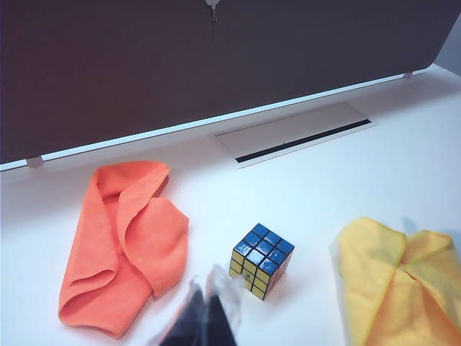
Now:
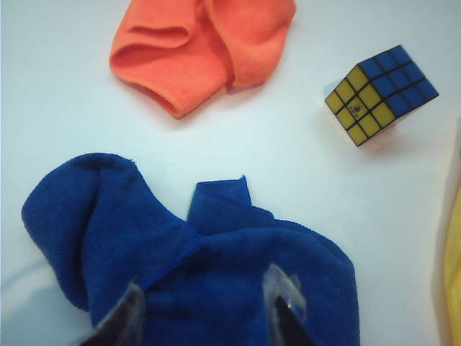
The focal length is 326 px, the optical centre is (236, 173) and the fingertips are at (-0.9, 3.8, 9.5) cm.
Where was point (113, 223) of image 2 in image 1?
out of view
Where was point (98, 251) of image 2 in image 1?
out of view
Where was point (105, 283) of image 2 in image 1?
out of view
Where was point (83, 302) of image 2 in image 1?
out of view
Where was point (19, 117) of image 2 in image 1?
out of view
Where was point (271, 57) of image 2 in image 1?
[179, 260]
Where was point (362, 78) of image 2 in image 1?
[240, 256]
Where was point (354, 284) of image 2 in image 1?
out of view
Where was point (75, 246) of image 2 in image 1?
out of view
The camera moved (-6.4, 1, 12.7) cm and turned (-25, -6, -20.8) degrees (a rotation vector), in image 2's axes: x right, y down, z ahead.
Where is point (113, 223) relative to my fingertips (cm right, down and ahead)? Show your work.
Match in image 1: out of view, so can't triangulate
Depth ≈ 20.9 cm
Right of the camera = (x - centre x) * depth / focal length = (113 - 236) * 20.9 / 326 = -7.9 cm
Down from the camera = (y - centre y) * depth / focal length = (223 - 173) * 20.9 / 326 = 3.2 cm
From the fingertips = (right, down, depth) - fingertips = (-7.9, 3.2, 20.9) - (-0.9, 3.8, 9.5) = (-7.0, -0.6, 11.4) cm
If I closed now, would that point be between the fingertips? no
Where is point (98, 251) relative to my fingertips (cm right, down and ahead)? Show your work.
Match in image 1: out of view, so can't triangulate
Depth ≈ 19.6 cm
Right of the camera = (x - centre x) * depth / focal length = (98 - 236) * 19.6 / 326 = -8.3 cm
Down from the camera = (y - centre y) * depth / focal length = (251 - 173) * 19.6 / 326 = 4.7 cm
From the fingertips = (right, down, depth) - fingertips = (-8.3, 4.7, 19.6) - (-0.9, 3.8, 9.5) = (-7.4, 0.9, 10.1) cm
If I closed now, would that point be between the fingertips? no
